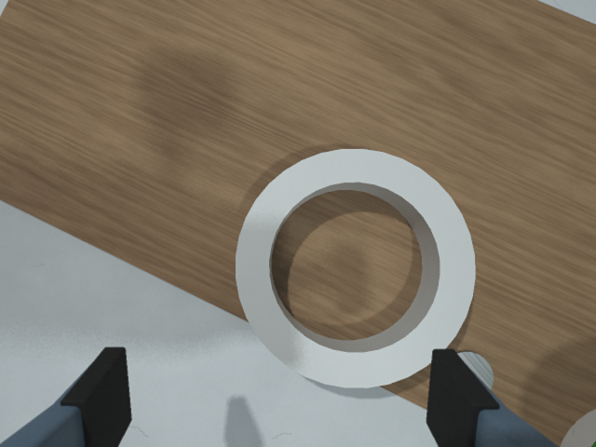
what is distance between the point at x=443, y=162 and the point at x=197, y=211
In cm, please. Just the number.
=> 12.8
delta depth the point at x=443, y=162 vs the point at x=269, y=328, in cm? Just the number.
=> 3.1
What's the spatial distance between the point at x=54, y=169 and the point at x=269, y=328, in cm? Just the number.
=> 14.1
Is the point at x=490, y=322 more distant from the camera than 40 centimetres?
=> Nope
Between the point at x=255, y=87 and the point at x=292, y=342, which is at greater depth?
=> point at x=255, y=87
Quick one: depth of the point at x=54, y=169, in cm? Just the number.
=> 20.5
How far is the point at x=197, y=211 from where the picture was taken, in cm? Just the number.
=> 20.6
